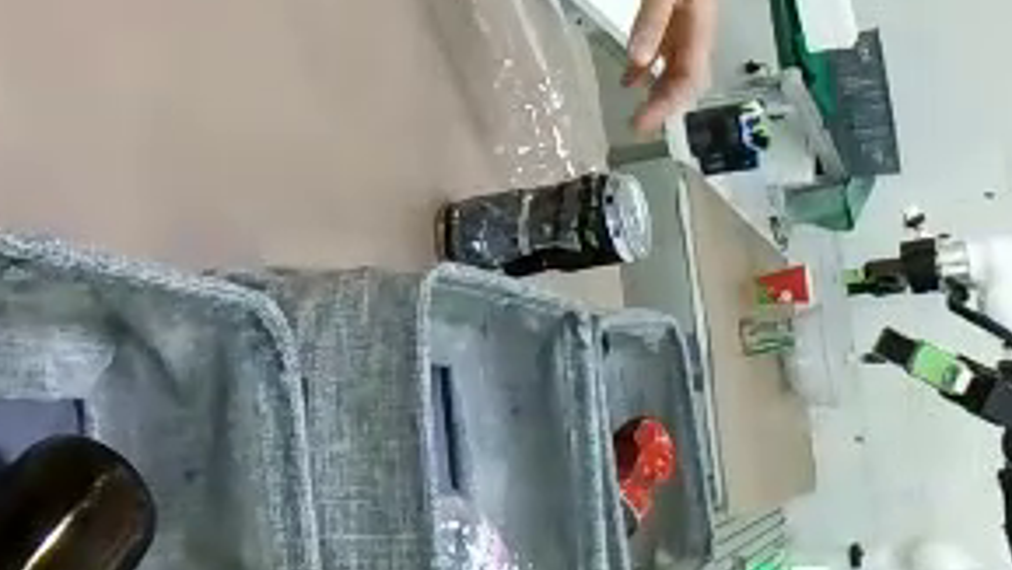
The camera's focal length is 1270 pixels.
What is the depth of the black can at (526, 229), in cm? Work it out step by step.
Real span ≈ 13.5 cm
Opposite edges: (438, 242), (646, 213)
Apparent span = √((646 - 438)² + (242 - 213)²) = 210 px
Distance = focal length · real span / apparent span = 1270 · 13.5 / 210 = 81.6 cm
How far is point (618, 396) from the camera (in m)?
1.103
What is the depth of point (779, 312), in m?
2.601
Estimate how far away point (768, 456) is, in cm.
252.2
